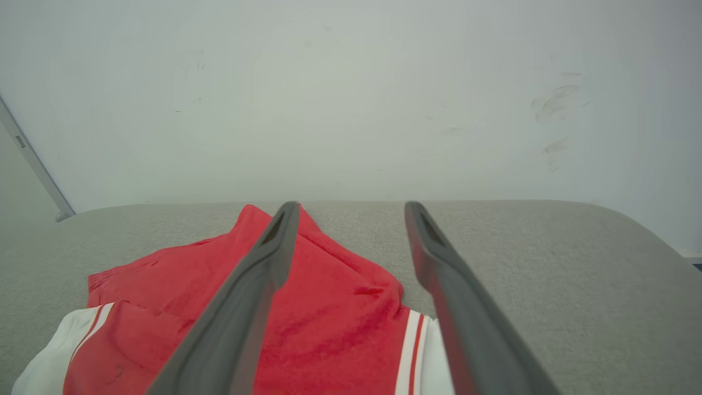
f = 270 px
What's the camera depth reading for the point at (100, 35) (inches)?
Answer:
23.5
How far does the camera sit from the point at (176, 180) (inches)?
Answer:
30.1
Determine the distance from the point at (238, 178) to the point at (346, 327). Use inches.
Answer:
23.3
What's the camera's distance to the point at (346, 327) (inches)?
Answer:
9.3
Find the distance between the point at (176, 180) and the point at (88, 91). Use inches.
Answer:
12.3
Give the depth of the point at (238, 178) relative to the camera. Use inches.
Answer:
28.4
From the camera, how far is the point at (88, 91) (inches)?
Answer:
26.4
